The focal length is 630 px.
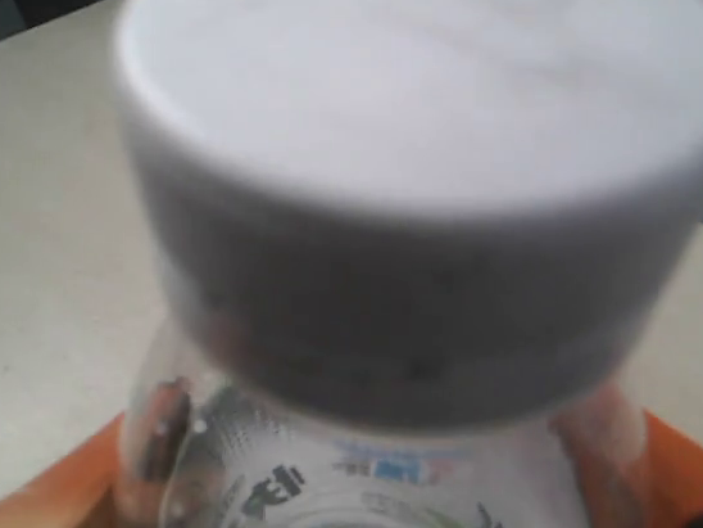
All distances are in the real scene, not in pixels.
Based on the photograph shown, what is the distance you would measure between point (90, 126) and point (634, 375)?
0.556 meters

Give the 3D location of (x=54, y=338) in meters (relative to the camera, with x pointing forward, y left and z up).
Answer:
(0.466, 0.213, -0.053)

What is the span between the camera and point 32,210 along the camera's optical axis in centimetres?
56.6

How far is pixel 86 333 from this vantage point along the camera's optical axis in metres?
0.468

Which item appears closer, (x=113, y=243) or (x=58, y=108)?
(x=113, y=243)

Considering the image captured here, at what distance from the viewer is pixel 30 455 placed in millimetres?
402

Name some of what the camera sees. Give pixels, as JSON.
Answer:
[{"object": "white cap", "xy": [429, 158]}]

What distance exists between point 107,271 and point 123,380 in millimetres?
110

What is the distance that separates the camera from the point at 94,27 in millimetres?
815

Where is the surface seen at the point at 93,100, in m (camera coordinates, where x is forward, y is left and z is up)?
(0.690, 0.278, 0.176)

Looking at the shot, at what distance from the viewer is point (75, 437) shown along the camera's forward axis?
41.0 cm

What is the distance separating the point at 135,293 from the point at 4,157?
247 millimetres

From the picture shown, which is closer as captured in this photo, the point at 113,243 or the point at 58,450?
the point at 58,450

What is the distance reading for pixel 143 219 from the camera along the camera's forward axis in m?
0.553

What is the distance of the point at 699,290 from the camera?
0.480 metres

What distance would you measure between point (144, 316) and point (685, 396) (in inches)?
15.01

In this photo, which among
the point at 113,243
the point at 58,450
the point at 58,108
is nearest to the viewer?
the point at 58,450

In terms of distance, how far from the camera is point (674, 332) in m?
0.454
